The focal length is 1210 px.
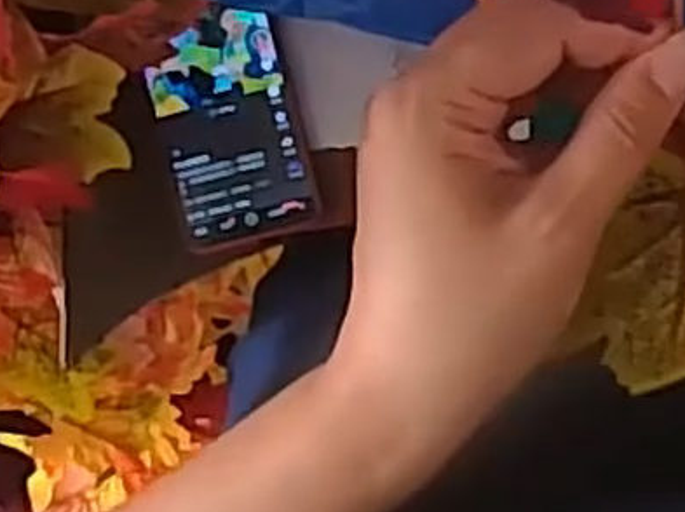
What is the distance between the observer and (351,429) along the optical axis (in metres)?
0.314

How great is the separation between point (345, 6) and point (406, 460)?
0.198 m

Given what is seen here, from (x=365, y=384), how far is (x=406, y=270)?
0.105ft

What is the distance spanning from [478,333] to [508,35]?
0.247ft

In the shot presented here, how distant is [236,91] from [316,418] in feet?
1.199

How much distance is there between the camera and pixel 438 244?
0.302 m

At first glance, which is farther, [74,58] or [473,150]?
[74,58]

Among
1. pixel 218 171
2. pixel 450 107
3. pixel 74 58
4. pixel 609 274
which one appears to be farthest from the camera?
pixel 218 171

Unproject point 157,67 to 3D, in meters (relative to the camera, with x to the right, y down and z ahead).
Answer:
(-0.100, -0.103, 0.657)

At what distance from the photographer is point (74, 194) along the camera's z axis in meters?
0.587

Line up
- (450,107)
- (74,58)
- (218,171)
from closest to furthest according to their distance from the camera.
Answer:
(450,107), (74,58), (218,171)

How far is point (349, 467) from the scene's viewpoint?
0.316 metres

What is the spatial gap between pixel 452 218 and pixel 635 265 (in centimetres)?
7.4

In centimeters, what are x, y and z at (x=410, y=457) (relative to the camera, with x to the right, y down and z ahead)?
(1.8, 5.3, 31.9)

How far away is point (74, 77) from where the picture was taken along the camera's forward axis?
0.554 m

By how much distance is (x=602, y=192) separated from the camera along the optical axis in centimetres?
30.0

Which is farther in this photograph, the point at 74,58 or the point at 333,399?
the point at 74,58

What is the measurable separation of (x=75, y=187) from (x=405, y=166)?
12.37 inches

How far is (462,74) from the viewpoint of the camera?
298mm

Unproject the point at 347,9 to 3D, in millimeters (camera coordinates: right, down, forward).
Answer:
(2, -92, 451)

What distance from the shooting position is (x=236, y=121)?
0.661 m

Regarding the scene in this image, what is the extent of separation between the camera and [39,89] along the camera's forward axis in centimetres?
55.6
